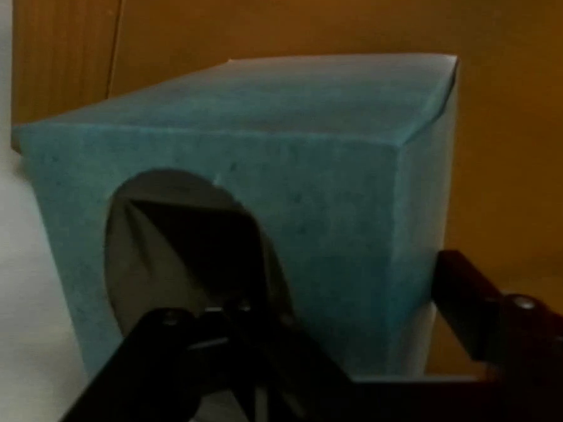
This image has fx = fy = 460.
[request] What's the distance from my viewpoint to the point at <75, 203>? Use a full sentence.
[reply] In this image, the depth of the point at <75, 203> is roughly 5.6 inches.
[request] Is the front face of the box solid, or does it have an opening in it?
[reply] The front face of the box has a rounded opening in it.
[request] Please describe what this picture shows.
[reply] The picture shows a blue box with a rounded opening in its front, positioned between the dark fingers of a gripper, with a brown wooden surface and a pale area behind it.
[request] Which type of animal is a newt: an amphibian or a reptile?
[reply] A newt is an amphibian.
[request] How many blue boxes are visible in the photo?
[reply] There is one blue box visible.
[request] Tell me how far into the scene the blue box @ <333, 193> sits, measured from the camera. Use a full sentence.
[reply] Looking through the camera, the blue box @ <333, 193> is about 4.4 inches away.
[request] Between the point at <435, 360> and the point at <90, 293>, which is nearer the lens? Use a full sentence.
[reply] Comparing how far the point at <90, 293> and the point at <435, 360> are from the camera, the nearer is the point at <90, 293>.
